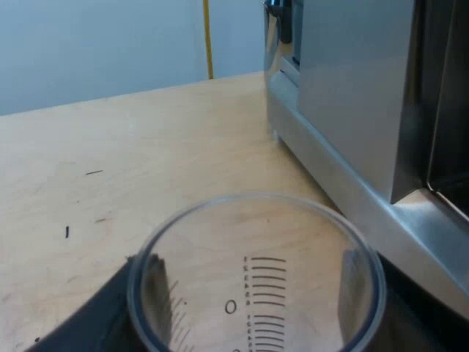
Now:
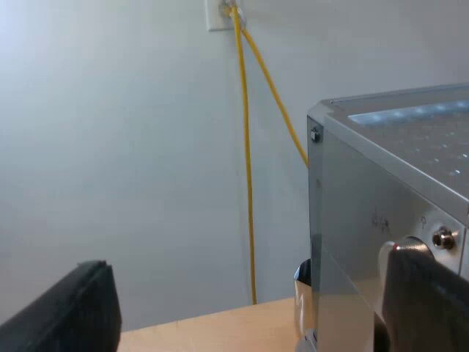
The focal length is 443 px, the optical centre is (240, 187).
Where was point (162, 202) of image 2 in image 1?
[93, 16]
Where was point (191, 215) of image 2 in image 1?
[132, 36]
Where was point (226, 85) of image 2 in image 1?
out of view
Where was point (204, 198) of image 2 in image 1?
[147, 12]
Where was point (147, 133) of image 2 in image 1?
out of view
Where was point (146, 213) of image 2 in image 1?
[74, 31]
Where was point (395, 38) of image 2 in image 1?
out of view
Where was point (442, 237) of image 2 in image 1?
out of view
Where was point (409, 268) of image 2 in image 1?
on the gripper
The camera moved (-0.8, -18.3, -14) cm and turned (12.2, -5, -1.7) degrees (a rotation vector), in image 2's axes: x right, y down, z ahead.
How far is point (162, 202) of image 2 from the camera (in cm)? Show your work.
Same point in image 1: (93, 16)
Lens distortion: small
Without the rotation = (93, 16) rotated by (-12.2, 5, 1.7) degrees = (145, 117)
Disparity in y = 117 - 202 = -85 px
Pixels from centre = 117 - 187 = -70 px
Depth = (focal length × move down - pixels from centre × move ahead) / disparity = (443 × (-18.3) - (-70) × (-14)) / (-85) = (-8106.9 - 980) / (-85) = -9086.9 / (-85) = 106.9 cm
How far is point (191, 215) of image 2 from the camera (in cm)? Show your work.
Same point in image 1: (132, 36)
Lens distortion: small
Without the rotation = (132, 36) rotated by (-12.2, 5, 1.7) degrees = (179, 135)
Disparity in y = 135 - 215 = -80 px
Pixels from centre = 135 - 187 = -52 px
Depth = (focal length × move down - pixels from centre × move ahead) / disparity = (443 × (-18.3) - (-52) × (-14)) / (-80) = (-8106.9 - 728) / (-80) = -8834.9 / (-80) = 110.4 cm
